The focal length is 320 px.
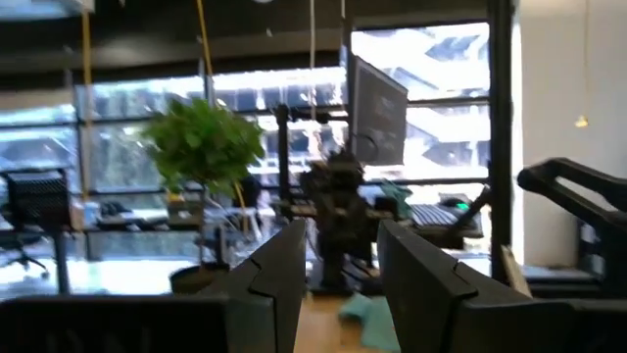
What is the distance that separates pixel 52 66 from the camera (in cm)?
345.2

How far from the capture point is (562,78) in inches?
104.36

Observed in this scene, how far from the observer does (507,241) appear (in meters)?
0.664

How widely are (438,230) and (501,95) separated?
0.480 metres

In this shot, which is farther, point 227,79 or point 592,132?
point 227,79

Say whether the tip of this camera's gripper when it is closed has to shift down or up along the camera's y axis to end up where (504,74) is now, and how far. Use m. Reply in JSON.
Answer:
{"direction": "up", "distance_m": 0.237}

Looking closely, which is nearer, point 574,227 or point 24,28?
point 574,227

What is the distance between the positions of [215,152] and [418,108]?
3.136m

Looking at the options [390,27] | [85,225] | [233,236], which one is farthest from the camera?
[390,27]

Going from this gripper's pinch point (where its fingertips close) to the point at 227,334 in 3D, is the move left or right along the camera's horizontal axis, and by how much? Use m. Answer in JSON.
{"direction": "left", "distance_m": 0.020}

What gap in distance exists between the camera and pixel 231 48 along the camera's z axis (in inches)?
128.31

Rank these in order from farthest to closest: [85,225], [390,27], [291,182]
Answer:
[390,27], [85,225], [291,182]

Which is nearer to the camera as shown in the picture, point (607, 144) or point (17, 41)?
point (607, 144)

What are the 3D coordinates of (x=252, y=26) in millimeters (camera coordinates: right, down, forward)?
(-650, -1548, 3203)

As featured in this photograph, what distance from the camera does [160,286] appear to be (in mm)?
2881

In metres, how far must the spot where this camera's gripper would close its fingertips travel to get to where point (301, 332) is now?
0.525

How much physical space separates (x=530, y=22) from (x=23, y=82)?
5.262 m

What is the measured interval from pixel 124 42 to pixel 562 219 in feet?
15.477

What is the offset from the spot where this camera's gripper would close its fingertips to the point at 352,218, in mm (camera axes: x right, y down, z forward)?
(49, 44, 411)

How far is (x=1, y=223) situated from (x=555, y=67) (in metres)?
4.359

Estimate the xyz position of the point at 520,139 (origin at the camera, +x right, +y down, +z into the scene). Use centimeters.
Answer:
(178.3, -34.7, 274.3)

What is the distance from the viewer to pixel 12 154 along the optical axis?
3.676 meters

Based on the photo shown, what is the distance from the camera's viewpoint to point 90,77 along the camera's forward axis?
11.620ft

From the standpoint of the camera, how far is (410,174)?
3.358m

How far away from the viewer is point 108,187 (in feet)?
11.735

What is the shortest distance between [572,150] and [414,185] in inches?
54.13

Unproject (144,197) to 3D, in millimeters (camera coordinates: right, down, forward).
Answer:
(-1936, 203, 3553)
